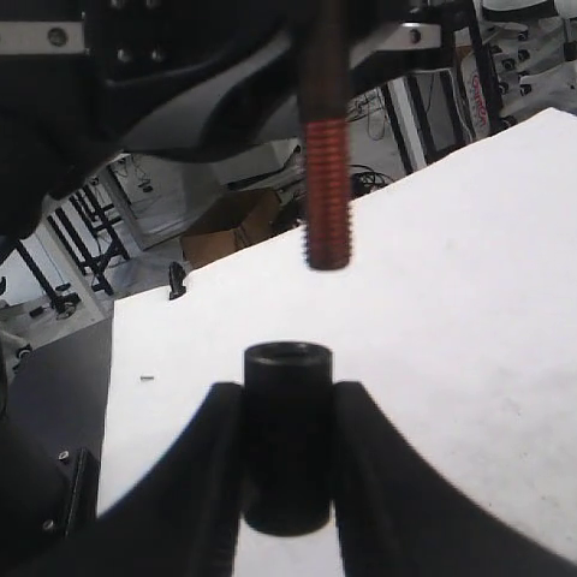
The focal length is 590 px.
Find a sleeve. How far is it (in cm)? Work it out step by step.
Pixel: (289, 468)
Endpoints: (288, 341), (288, 536)
Size in pixels = 536 − 341 = 195 px
Actual size ≈ 3.5 cm
Distance from the camera = focal length × actual size ÷ size in pixels = 590 × 3.5 ÷ 195 = 10.6 cm
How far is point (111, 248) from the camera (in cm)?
288.7
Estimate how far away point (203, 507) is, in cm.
7.3
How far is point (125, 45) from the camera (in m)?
0.142
